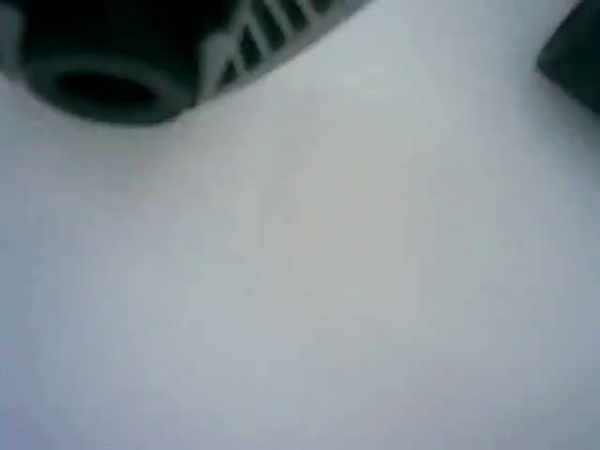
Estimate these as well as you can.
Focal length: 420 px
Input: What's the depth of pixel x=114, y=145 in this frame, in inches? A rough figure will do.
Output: The depth is 6 inches.
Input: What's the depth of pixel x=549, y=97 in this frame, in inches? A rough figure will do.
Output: The depth is 5 inches.
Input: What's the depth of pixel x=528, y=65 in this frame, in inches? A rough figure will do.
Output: The depth is 5 inches.
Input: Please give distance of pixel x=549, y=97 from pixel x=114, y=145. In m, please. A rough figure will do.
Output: Looks like 0.14 meters.
